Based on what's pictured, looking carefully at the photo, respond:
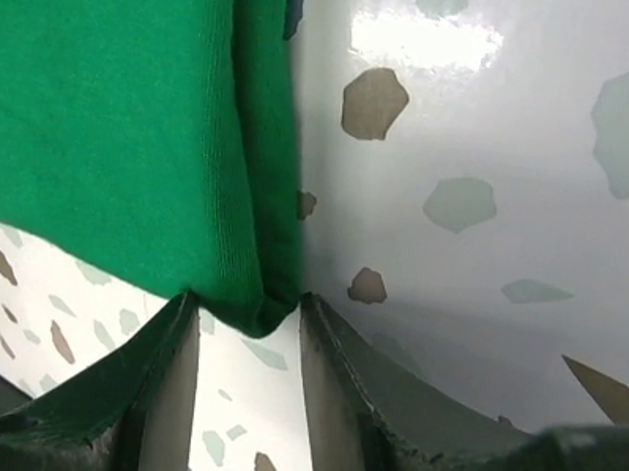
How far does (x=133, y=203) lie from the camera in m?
0.156

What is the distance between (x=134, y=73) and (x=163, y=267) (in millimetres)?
50

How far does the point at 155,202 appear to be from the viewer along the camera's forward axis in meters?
0.151

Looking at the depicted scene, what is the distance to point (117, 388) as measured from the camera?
0.086 meters

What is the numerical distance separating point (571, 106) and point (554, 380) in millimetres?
55

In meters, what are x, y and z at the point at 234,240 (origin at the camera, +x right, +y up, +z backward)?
(-0.019, -0.001, -0.142)

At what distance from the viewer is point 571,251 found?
11.2cm

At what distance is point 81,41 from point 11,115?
0.041 metres

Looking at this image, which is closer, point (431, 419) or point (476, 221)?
point (431, 419)

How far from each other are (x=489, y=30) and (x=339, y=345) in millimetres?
57

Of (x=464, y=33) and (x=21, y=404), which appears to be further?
(x=21, y=404)

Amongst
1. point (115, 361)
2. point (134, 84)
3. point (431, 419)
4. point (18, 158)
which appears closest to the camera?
point (431, 419)

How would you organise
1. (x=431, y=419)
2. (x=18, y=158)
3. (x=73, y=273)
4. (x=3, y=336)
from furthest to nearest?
(x=3, y=336) → (x=73, y=273) → (x=18, y=158) → (x=431, y=419)

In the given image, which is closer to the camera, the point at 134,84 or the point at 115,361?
the point at 115,361

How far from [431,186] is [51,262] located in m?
0.152

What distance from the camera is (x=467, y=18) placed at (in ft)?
0.339

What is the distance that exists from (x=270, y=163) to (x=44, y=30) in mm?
68

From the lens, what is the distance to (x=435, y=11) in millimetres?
105

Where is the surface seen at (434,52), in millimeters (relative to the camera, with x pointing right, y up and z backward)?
(20, 31, -109)

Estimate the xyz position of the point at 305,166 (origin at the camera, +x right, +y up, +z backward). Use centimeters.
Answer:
(-0.2, 1.5, -13.5)

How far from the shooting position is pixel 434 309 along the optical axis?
0.437 feet

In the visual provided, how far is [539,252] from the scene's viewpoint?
0.377ft

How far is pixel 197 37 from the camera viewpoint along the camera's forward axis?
12.4cm
